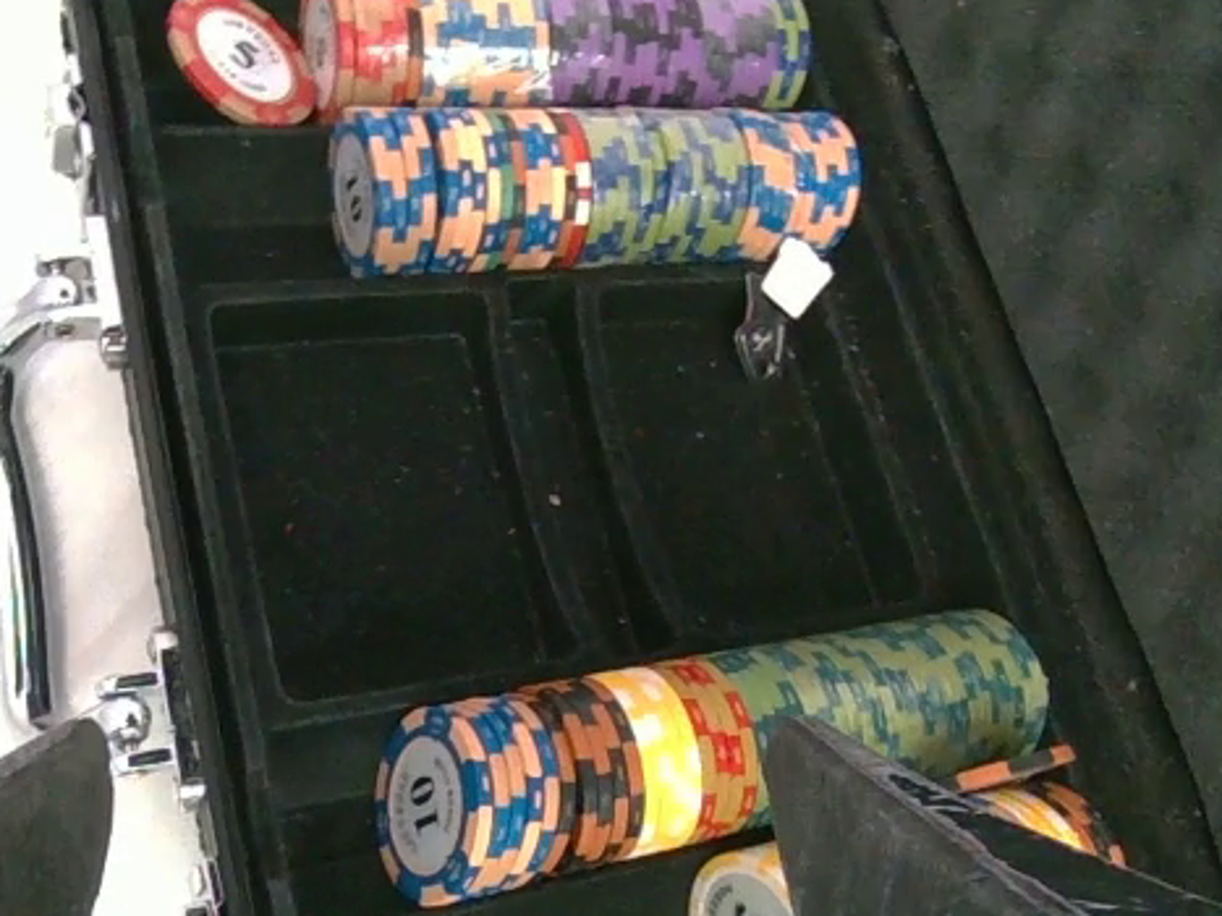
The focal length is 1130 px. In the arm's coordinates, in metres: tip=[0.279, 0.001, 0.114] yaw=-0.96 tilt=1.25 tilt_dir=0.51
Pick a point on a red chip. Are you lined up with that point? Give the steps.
Red chip: pixel (239, 61)
Spot straight below the gripper: (323, 839)
Error right in the image ≈ -0.029 m
Error up in the image ≈ 0.185 m
Image right, in the arm's axes = (cos(yaw), sin(yaw)) = (cos(-0.96), sin(-0.96)) = (0.574, -0.819)
Image up, in the arm's axes = (-sin(yaw), cos(yaw)) = (0.819, 0.574)
Move = error right × image right + error up × image up = -0.029 × (0.574, -0.819) + 0.185 × (0.819, 0.574) = (0.135, 0.130) m
New position = tip + move = (0.279, 0.001) + (0.135, 0.130) = (0.414, 0.131) m
Length of the move = √(0.135² + 0.130²) = 0.187 m
Lined up (within 0.02 m)? 0.187 ≥ 0.02, so no
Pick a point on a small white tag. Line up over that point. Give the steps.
Small white tag: pixel (794, 281)
Spot straight below the gripper: (323, 839)
Error right in the image ≈ 0.120 m
Error up in the image ≈ 0.150 m
Image right, in the arm's axes = (cos(yaw), sin(yaw)) = (cos(-0.96), sin(-0.96)) = (0.574, -0.819)
Image up, in the arm's axes = (-sin(yaw), cos(yaw)) = (0.819, 0.574)
Move = error right × image right + error up × image up = 0.120 × (0.574, -0.819) + 0.150 × (0.819, 0.574) = (0.192, -0.012) m
New position = tip + move = (0.279, 0.001) + (0.192, -0.012) = (0.471, -0.011) m
Length of the move = √(0.192² + (-0.012)²) = 0.192 m
Lined up before moving (within 0.02 m)? 0.192 ≥ 0.02, so no
